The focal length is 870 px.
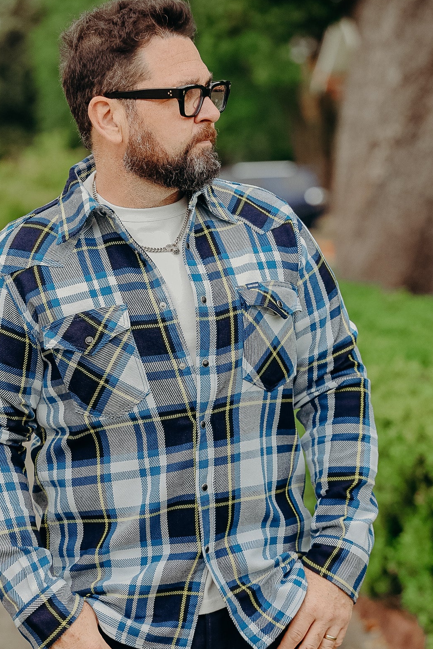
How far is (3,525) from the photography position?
1.87 m

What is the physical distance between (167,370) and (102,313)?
19 cm

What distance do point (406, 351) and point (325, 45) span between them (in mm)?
22691

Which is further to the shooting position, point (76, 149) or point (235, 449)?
point (76, 149)

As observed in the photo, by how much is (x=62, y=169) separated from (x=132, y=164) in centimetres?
1703

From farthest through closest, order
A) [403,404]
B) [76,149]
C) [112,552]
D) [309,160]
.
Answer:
[309,160] → [76,149] → [403,404] → [112,552]

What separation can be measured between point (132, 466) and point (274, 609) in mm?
444

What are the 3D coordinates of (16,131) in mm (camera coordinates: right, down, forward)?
(-10606, -10241, 45948)

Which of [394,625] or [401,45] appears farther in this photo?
[401,45]

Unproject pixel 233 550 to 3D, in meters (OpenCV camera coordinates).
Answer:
(0.04, 0.50, 1.94)

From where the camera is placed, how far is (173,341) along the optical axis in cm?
194

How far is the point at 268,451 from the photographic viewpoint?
2.01 meters

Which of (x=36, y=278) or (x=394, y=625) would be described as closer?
(x=36, y=278)

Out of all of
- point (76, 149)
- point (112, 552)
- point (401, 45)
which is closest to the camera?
point (112, 552)

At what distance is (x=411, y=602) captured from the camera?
3.47 metres

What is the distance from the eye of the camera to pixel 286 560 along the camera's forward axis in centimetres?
198

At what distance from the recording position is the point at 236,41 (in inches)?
874

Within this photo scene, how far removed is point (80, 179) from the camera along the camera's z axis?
2.14m

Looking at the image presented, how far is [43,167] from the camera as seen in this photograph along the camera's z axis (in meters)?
18.6

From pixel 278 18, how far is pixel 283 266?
22.2 ft

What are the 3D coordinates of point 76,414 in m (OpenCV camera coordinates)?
(-0.31, 0.20, 1.92)

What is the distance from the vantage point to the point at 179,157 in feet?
6.47

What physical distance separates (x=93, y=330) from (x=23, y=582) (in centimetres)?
56
